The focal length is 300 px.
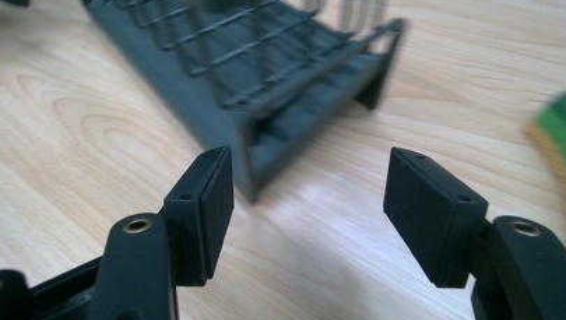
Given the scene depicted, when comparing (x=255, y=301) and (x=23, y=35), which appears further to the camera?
(x=23, y=35)

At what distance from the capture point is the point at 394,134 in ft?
0.56

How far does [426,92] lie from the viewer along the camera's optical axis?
18.9 centimetres

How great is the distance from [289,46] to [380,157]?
7.6cm

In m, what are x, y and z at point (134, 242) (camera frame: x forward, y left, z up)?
(0.061, 0.030, -0.017)

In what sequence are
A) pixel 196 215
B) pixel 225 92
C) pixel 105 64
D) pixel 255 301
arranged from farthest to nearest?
pixel 105 64, pixel 225 92, pixel 255 301, pixel 196 215

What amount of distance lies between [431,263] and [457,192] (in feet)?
0.07

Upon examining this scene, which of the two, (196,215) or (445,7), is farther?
(445,7)

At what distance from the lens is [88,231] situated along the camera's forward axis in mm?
145

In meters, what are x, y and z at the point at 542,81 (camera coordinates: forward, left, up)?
(0.192, -0.166, 0.050)

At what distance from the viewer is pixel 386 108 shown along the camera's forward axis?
7.18 inches

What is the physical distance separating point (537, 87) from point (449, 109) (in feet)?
0.21

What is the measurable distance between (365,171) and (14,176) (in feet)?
0.62

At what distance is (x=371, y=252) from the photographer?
13.4 centimetres

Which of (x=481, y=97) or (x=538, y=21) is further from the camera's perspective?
(x=538, y=21)

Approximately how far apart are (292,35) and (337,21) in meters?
0.09

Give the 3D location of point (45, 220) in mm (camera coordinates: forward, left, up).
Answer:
(149, 117, -30)

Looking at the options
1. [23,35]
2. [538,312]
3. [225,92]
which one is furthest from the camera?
[23,35]

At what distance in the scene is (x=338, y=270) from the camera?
0.13 meters

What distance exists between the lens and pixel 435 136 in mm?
169

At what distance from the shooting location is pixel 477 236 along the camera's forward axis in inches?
2.73

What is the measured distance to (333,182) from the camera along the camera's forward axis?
0.508ft

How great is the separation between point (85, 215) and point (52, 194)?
0.03m
